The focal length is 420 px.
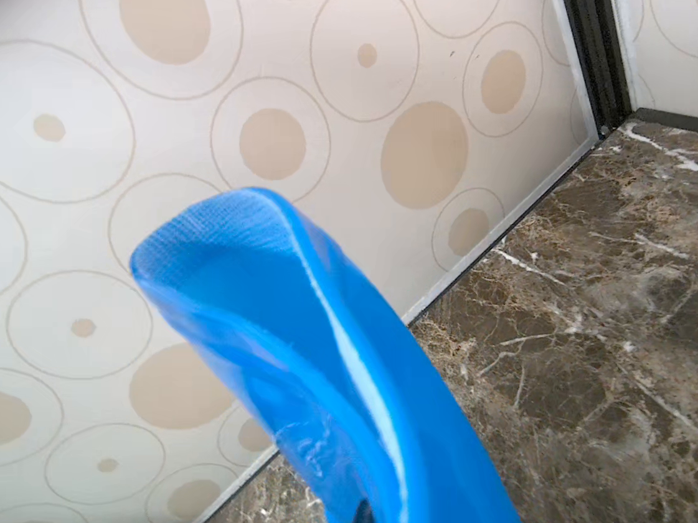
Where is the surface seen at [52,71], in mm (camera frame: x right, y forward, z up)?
(-202, 315, 121)

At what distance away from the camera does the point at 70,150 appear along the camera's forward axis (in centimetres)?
33.6

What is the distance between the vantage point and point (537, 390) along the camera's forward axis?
316mm

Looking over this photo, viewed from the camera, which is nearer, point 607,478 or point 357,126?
point 607,478

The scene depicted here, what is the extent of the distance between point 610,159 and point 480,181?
134 millimetres

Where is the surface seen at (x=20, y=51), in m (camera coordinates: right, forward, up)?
(-0.216, 0.306, 0.129)

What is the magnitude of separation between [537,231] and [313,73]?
258 millimetres

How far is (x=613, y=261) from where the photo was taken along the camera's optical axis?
0.342 m

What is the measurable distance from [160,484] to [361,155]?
0.409 meters

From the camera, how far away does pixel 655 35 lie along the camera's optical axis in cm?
39.0

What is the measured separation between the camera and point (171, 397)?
1.471 ft

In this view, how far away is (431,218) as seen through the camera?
0.474 m

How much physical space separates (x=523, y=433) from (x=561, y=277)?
0.456 feet

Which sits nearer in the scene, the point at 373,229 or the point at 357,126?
the point at 357,126

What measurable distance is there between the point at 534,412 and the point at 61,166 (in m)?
0.399

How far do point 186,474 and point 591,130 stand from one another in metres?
0.620

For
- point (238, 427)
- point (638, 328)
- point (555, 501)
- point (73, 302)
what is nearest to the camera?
point (555, 501)

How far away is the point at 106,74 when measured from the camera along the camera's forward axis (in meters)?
0.327

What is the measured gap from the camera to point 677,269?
0.304 m

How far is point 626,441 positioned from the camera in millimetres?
257

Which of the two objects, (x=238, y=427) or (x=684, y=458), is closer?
(x=684, y=458)

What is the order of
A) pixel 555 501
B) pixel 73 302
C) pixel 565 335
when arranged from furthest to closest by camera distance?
pixel 73 302 > pixel 565 335 > pixel 555 501

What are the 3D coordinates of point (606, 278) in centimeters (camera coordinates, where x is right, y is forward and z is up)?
(22.1, 33.6, -1.3)
